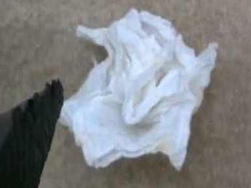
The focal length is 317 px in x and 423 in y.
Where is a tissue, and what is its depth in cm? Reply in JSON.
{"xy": [141, 88], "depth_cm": 19.3}
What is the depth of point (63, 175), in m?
0.213
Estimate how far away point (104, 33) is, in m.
0.232
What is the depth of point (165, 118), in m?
0.180
